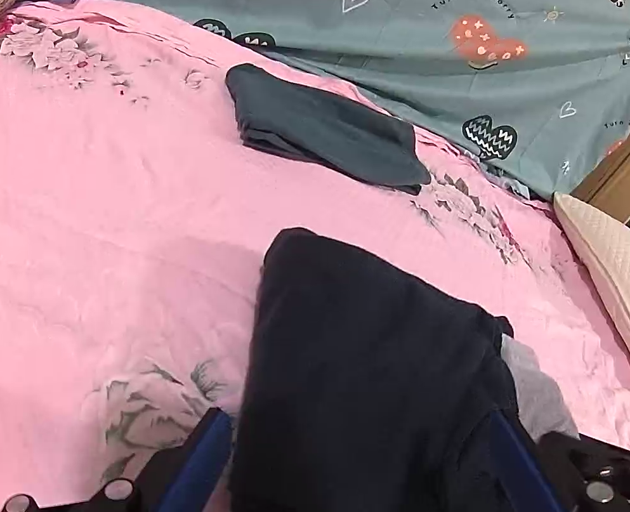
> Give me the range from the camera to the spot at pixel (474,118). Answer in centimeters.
Roughly 74.2cm from the viewpoint.
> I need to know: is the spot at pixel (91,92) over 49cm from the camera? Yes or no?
No.
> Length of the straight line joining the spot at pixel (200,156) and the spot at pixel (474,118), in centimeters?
I'd say 62.3cm.
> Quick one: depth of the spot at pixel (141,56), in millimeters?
About 435mm from the camera.
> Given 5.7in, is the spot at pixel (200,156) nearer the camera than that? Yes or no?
No.
